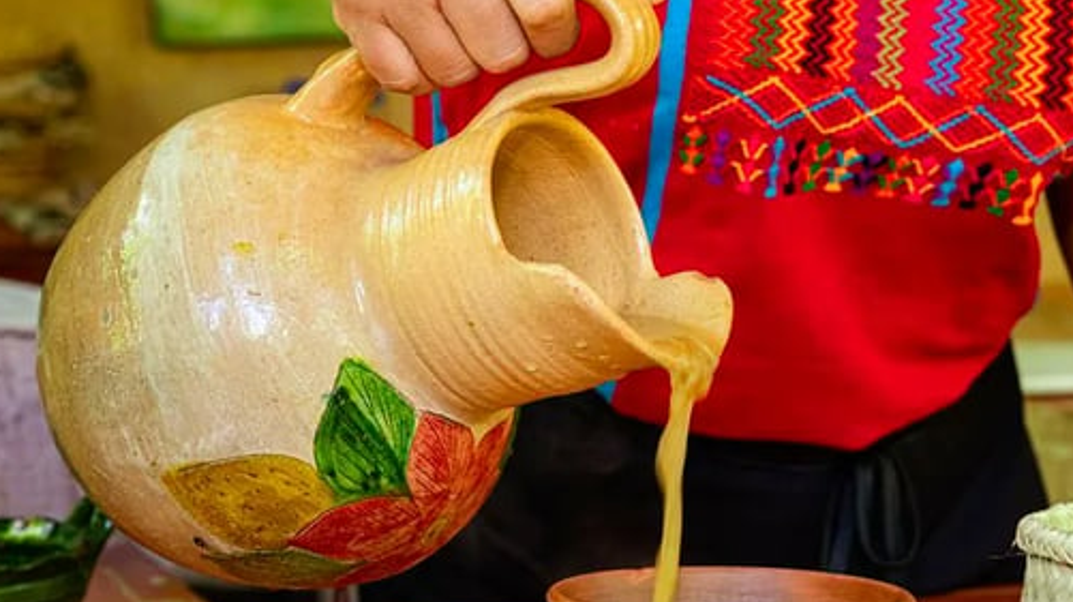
> What's the minimum gripper opening that fits around the ceramic pitcher?
A. 0.11 m
B. 0.03 m
C. 0.05 m
D. 0.22 m
D
> please estimate depth for the ceramic pitcher
A. 0.69 m
B. 1.47 m
B
